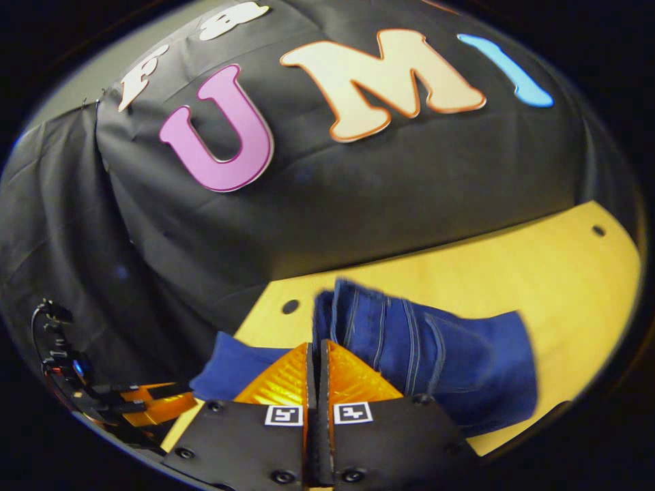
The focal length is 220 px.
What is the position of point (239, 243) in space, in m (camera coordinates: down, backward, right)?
(-0.005, -0.504, -0.214)

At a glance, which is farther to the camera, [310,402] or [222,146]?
[222,146]

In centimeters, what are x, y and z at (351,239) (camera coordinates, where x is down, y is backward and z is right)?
(-1.4, -45.9, 5.1)

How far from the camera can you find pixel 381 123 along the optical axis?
0.306m

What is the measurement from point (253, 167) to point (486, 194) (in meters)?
0.461

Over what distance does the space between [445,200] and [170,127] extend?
1.987ft

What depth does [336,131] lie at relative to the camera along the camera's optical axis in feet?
1.068

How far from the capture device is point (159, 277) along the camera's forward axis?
648 millimetres

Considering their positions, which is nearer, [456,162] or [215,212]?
[456,162]

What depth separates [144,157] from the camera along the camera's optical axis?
370 mm

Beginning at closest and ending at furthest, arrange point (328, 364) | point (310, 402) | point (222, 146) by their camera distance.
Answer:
point (310, 402) < point (328, 364) < point (222, 146)

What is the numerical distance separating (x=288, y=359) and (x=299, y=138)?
0.373m

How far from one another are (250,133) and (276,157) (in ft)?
0.247

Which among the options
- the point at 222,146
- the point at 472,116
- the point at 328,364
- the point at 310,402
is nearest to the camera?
the point at 310,402

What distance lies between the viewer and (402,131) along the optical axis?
31.0cm

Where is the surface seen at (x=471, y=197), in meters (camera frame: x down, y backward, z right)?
(-0.108, -0.355, 0.283)

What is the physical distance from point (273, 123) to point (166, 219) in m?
0.417

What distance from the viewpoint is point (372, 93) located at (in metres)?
0.273

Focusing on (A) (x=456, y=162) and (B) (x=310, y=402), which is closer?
(B) (x=310, y=402)

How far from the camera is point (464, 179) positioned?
337 millimetres

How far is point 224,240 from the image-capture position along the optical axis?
50.3 centimetres

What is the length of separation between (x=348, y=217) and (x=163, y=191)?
1.539 feet

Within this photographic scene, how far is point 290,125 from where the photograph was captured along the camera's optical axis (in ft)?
1.086
